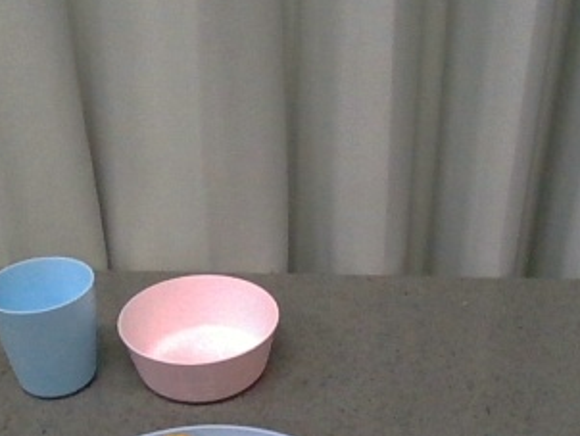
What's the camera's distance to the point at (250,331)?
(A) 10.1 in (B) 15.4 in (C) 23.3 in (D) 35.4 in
C
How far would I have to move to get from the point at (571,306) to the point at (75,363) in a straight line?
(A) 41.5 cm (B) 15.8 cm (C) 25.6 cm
A
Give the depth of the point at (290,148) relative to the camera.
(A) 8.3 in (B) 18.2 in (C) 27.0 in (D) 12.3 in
C
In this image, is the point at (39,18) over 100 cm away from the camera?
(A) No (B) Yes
A
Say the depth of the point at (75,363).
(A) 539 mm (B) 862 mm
A
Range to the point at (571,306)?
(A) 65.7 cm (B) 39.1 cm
A
